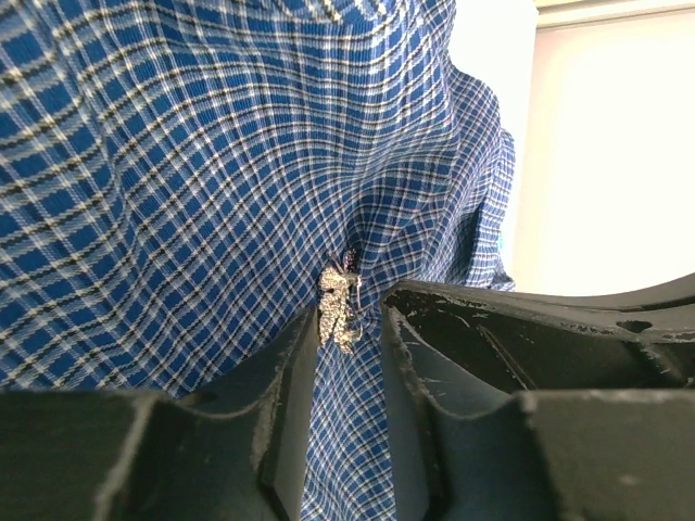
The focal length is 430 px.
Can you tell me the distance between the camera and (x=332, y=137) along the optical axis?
124 millimetres

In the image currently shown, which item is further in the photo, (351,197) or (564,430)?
(351,197)

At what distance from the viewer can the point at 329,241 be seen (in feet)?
0.527

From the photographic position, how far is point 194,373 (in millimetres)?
114

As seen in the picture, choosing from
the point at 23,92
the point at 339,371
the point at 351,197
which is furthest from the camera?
the point at 339,371

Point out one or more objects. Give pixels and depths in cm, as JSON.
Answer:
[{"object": "brooch", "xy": [339, 305], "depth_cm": 16.4}]

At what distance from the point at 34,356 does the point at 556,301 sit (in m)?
0.159

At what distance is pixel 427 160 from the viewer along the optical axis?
150 mm

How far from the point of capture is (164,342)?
0.104 meters

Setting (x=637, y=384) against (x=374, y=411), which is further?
(x=374, y=411)

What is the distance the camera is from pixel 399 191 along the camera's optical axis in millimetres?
158

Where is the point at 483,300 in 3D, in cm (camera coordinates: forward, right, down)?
(15.3, 4.8, 1.3)

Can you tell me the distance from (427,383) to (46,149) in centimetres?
7.8

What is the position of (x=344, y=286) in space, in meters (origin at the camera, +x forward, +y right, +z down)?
(0.164, -0.003, 0.009)

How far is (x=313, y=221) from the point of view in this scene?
150 mm

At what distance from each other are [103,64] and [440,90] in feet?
0.280

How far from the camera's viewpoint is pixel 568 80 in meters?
0.479
